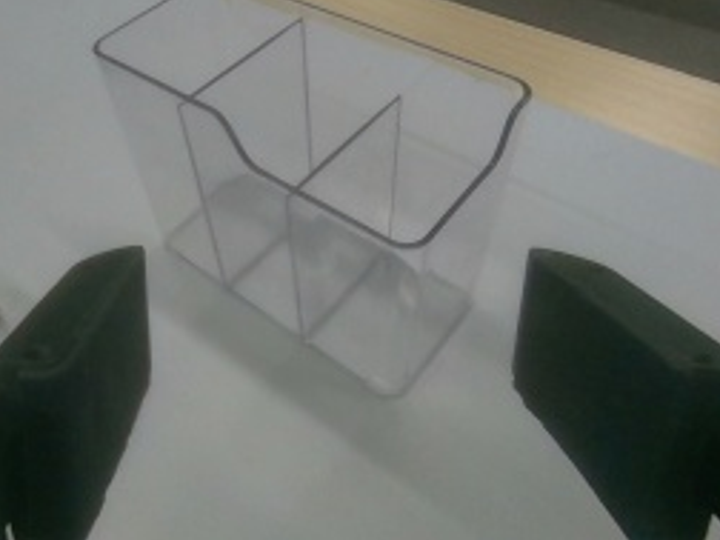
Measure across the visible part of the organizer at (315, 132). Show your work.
Real size ≈ 11.3 cm
Opposite edges: (239, 297), (339, 14)
Size in the image = √((339 - 239)² + (297 - 14)²) = 300 px
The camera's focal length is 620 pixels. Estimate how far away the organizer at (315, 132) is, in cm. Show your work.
Distance from the camera = focal length × real size / size in the image = 620 × 11.3 / 300 = 23.4 cm
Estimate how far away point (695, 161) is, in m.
0.289
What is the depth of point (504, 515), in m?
0.196
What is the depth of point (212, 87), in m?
0.196
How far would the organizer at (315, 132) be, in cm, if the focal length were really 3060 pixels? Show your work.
Distance from the camera = focal length × real size / size in the image = 3060 × 11.3 / 300 = 115.3 cm
